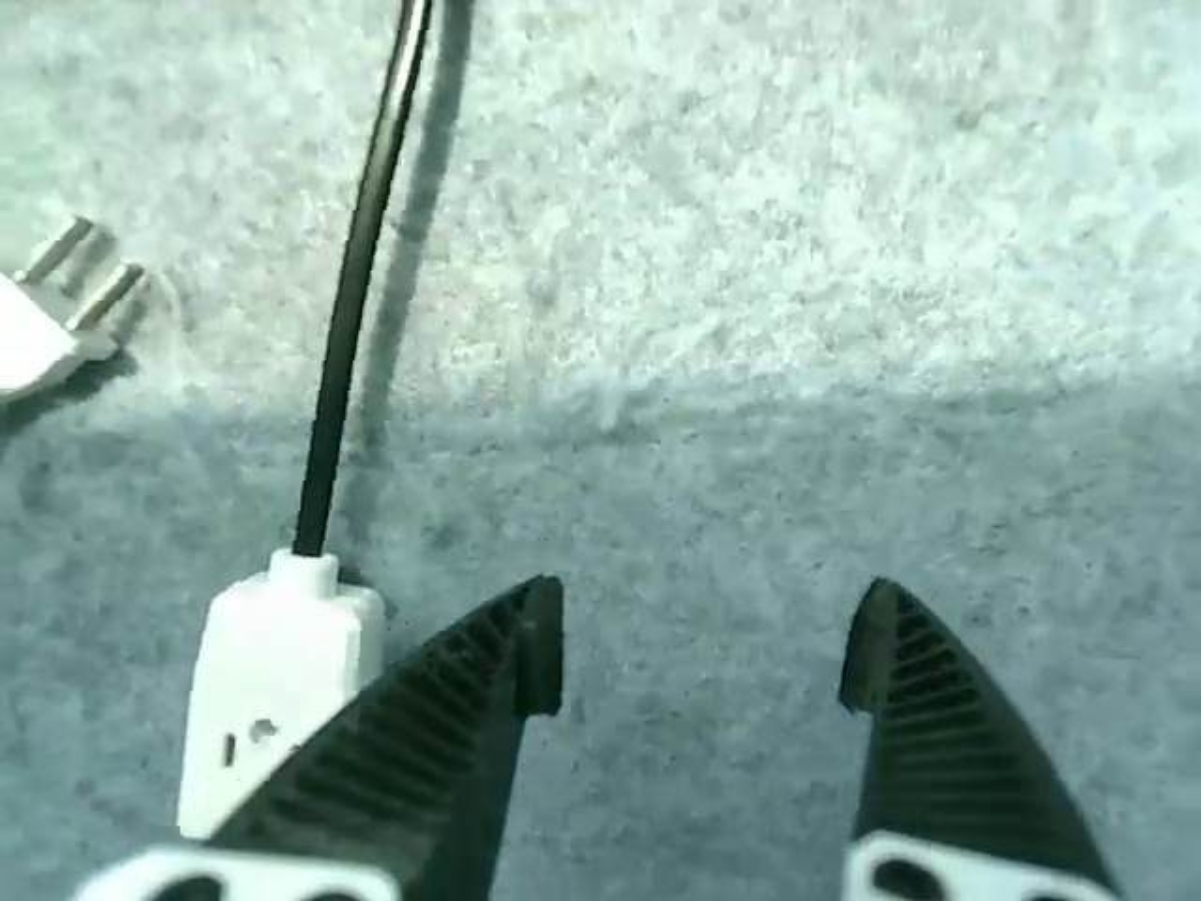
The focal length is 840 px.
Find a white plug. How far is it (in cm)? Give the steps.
Pixel: (47, 342)
Edge pixels: (21, 271), (89, 361)
Apparent size = sqrt((89 - 21)^2 + (361 - 271)^2) = 113 px
True size: about 2.0 cm
Distance from the camera = focal length * true size / apparent size = 840 * 2.0 / 113 = 14.9 cm
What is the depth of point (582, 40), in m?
0.147
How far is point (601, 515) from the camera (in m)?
0.162
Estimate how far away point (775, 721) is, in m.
0.168
